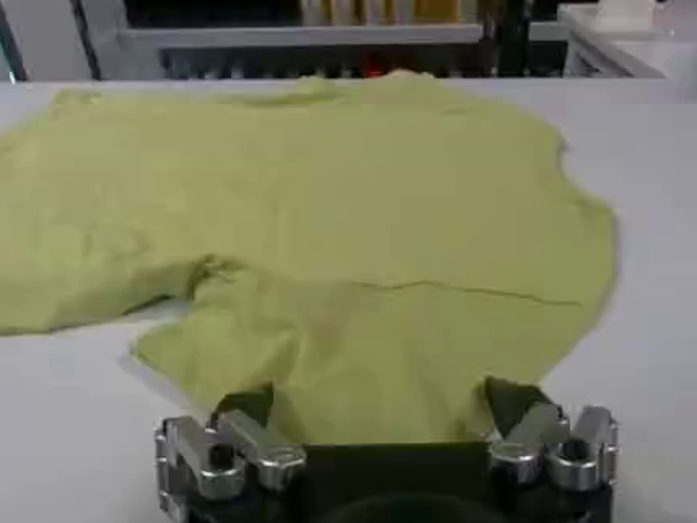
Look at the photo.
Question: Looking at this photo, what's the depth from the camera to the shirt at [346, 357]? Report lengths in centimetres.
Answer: It's roughly 25.2 centimetres from the lens.

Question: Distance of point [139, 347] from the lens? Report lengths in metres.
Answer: The camera is 0.263 metres from point [139, 347].

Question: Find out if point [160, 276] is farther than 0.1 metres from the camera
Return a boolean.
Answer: True

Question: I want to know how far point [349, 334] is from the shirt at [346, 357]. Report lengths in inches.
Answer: Around 0.7 inches, point to point.

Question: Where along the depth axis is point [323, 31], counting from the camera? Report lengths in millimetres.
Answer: About 1284 millimetres from the camera.

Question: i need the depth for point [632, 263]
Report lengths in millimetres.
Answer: It's 313 millimetres away.

